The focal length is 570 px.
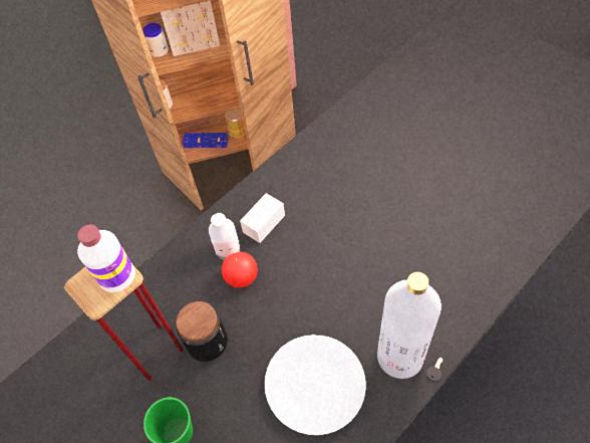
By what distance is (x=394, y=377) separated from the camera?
1.099 metres

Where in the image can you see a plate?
(315, 385)

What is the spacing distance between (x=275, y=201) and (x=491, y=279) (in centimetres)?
48.5

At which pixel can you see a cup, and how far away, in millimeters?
[169,423], 1071 millimeters

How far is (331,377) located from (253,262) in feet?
0.921

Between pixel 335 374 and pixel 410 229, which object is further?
pixel 410 229

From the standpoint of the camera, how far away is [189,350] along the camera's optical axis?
1.100m

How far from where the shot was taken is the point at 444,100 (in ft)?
4.886

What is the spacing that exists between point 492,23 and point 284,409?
48.01 inches

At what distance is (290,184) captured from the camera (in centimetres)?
137.3

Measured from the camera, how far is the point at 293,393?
109.0 cm

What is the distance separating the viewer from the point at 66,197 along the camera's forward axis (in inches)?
89.24

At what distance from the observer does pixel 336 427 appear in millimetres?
1037

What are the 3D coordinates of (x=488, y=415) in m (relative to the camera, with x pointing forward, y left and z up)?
(1.706, -0.564, -0.567)

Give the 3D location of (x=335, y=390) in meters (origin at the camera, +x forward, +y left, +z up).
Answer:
(1.088, -0.076, -0.320)

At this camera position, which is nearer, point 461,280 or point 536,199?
point 461,280

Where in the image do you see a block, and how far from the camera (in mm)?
(262, 218), 1263 mm

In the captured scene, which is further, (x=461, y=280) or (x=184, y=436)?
(x=461, y=280)

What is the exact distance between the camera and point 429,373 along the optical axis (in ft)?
3.598

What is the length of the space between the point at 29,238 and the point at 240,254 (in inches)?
52.48
